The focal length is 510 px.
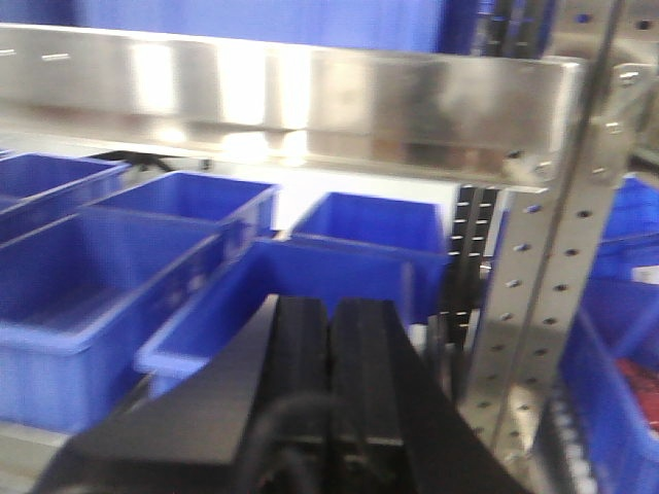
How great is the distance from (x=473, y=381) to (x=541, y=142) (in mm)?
403

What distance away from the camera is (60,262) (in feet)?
3.717

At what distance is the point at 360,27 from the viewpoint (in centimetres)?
41.3

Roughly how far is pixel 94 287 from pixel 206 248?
1.150 ft

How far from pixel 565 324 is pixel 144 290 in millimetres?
650

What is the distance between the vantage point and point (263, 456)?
69 mm

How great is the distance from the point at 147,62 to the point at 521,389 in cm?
60.5

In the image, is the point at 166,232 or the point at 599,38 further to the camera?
the point at 166,232

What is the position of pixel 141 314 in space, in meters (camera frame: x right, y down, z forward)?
(-0.302, 0.154, 0.874)

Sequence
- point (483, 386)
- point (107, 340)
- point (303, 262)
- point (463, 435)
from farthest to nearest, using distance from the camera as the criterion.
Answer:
point (303, 262) > point (107, 340) > point (483, 386) > point (463, 435)

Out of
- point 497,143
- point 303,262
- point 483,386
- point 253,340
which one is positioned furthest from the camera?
point 303,262

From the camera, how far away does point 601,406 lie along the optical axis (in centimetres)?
75.5

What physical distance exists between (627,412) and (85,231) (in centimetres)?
108.0

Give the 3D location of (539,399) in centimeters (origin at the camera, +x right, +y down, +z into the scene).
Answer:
(29.9, 23.7, 69.2)

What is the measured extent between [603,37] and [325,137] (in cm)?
28.2

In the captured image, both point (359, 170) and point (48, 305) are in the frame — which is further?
point (48, 305)

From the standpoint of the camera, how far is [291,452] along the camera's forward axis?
7.3 centimetres

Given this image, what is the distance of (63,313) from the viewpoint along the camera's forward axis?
1.103 metres

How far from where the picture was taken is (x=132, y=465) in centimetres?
5.7

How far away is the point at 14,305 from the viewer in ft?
3.392

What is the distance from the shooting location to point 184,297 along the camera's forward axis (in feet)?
3.237

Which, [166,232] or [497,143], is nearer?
[497,143]

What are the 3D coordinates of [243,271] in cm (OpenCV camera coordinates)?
(-15.6, 9.8, 106.6)
